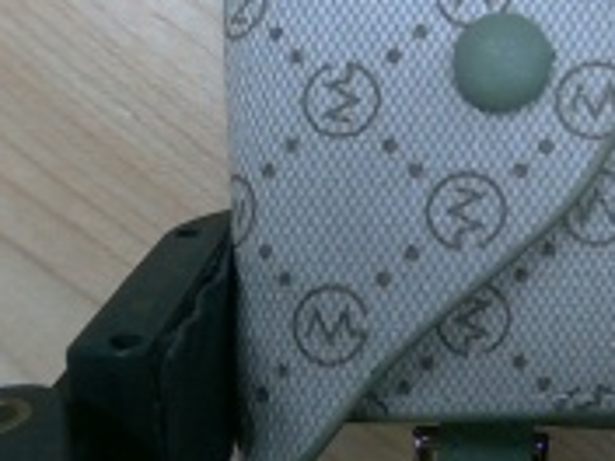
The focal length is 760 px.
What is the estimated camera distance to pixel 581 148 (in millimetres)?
69

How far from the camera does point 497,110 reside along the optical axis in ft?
0.23

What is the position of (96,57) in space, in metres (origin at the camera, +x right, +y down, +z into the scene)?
(-0.032, -0.027, 0.123)

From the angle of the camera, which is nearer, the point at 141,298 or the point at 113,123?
the point at 141,298

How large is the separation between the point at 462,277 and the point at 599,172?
0.02 m

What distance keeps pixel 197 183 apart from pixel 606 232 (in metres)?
0.07

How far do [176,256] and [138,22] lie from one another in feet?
0.17

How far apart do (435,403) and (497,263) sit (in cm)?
1.6

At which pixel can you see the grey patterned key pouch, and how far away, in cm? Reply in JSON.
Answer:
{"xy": [480, 123], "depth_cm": 7.1}

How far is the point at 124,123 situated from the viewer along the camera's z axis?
0.401 ft

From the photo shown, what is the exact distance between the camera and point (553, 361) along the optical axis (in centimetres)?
7.3

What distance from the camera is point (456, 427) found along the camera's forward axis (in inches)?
3.17

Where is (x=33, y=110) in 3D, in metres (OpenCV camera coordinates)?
(-0.042, -0.019, 0.124)

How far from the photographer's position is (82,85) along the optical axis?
0.404 ft

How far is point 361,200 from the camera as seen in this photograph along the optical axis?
0.241ft

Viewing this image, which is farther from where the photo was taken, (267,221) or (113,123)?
(113,123)

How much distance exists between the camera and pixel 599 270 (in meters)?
0.07
